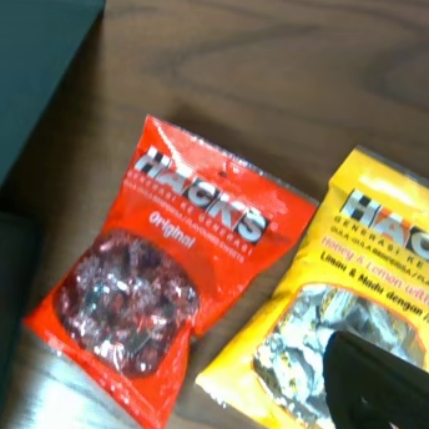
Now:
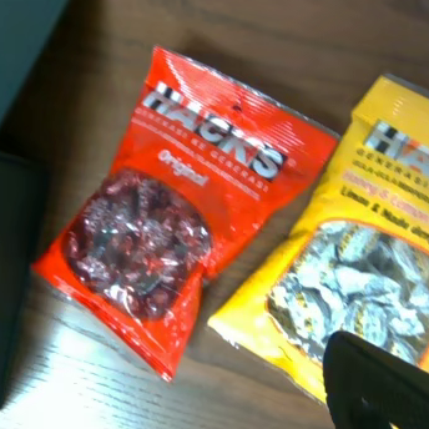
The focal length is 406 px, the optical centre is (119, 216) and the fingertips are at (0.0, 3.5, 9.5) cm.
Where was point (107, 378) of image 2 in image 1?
out of view
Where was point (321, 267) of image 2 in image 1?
[303, 328]
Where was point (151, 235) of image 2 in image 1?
[141, 293]
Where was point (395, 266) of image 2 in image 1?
[373, 328]
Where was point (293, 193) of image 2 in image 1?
[276, 256]
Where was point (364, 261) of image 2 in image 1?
[344, 323]
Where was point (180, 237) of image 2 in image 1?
[169, 296]
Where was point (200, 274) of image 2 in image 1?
[188, 333]
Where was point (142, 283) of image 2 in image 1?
[132, 341]
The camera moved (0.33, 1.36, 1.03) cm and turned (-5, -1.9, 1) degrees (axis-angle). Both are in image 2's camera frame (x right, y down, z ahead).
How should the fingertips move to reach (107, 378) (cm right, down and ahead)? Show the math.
Same point in image 1: out of view, so can't triangulate
Estimated depth ≈ 27.1 cm
Right of the camera = (x − centre x) × depth / focal length = (107 − 119) × 27.1 / 406 = -0.8 cm
Down from the camera = (y − centre y) × depth / focal length = (378 − 216) × 27.1 / 406 = 10.8 cm
Offset = (right, down, depth) − fingertips = (-0.8, 10.8, 27.1) − (0.0, 3.5, 9.5) = (-0.8, 7.3, 17.6) cm
Would the fingertips close on that exact spot? no
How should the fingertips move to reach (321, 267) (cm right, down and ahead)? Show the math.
Same point in image 1: (303, 328)
Lens distortion: small
Corrected for the turn = (303, 328) rotated by (5, 1.9, -1) degrees = (317, 289)
Shift in y = 289 − 267 = 22 px
Pixels from centre = 289 − 216 = 73 px
Depth = (focal length × move down − pixels from centre × move ahead) / shift = (406 × 1.36 − 73 × 1.03) / 22 = (552.16 − 75.19) / 22 = 476.97 / 22 = 21.7 cm
Right of the camera = (x − centre x) × depth / focal length = (321 − 119) × 21.7 / 406 = 10.8 cm
Down from the camera = (y − centre y) × depth / focal length = (267 − 216) × 21.7 / 406 = 2.7 cm
Offset = (right, down, depth) − fingertips = (10.8, 2.7, 21.7) − (0.0, 3.5, 9.5) = (10.8, -0.8, 12.2) cm
Would the fingertips close on that exact spot? no
